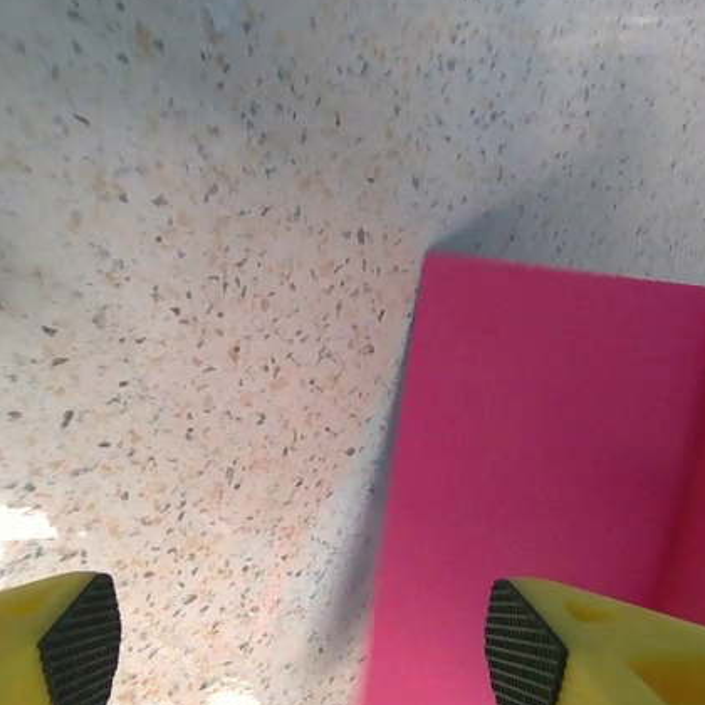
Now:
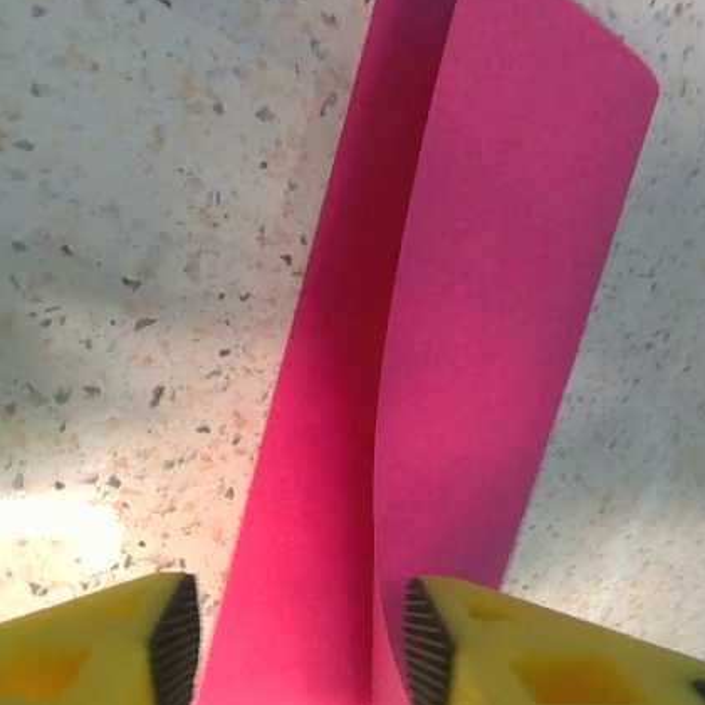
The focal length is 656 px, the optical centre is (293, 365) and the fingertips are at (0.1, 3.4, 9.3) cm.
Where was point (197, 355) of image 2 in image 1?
[101, 386]
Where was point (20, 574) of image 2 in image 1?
out of view
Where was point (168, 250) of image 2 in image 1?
[81, 305]
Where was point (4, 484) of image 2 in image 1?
out of view
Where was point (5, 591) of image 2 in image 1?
out of view
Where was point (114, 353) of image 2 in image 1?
[34, 385]
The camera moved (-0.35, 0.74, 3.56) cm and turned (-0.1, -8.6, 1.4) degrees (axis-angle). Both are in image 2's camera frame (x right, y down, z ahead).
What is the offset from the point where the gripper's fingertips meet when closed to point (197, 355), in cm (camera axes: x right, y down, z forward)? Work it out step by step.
Same point in image 1: (101, 386)
Lens distortion: small
Corrected for the turn = (101, 386) rotated by (0.1, 8.6, -1.4) degrees = (205, 388)
Shift in y = 388 - 355 = 33 px
Pixels from centre = 388 - 365 = 23 px
Depth = (focal length × move down - pixels from centre × move ahead) / shift = (656 × 0.74 - 23 × 3.56) / 33 = (485.44 - 81.88) / 33 = 403.56 / 33 = 12.2 cm
Right of the camera = (x - centre x) × depth / focal length = (197 - 293) × 12.2 / 656 = -1.8 cm
Down from the camera = (y - centre y) × depth / focal length = (355 - 365) × 12.2 / 656 = -0.2 cm
Offset = (right, down, depth) - fingertips = (-1.8, -0.2, 12.2) - (0.1, 3.4, 9.3) = (-1.9, -3.6, 2.9) cm
Between the fingers? no
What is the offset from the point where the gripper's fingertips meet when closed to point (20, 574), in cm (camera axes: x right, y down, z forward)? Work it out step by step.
Same point in image 1: out of view, so can't triangulate
Depth by eye ≈ 11.7 cm
Right of the camera = (x - centre x) × depth / focal length = (20 - 293) × 11.7 / 656 = -4.9 cm
Down from the camera = (y - centre y) × depth / focal length = (574 - 365) × 11.7 / 656 = 3.7 cm
Offset = (right, down, depth) - fingertips = (-4.9, 3.7, 11.7) - (0.1, 3.4, 9.3) = (-5.0, 0.3, 2.4) cm
Between the fingers? no
